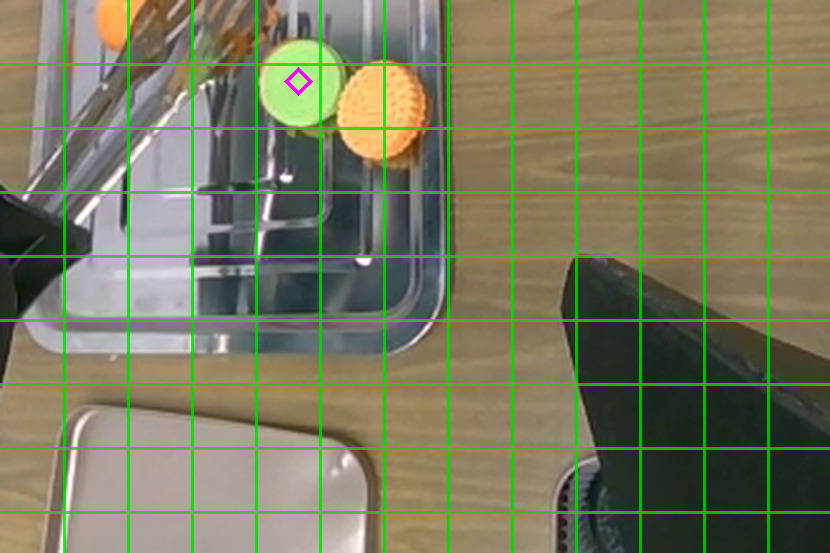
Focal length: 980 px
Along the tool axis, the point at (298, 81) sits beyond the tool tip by 0.262 m.
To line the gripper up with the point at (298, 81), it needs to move 0.006 m right.
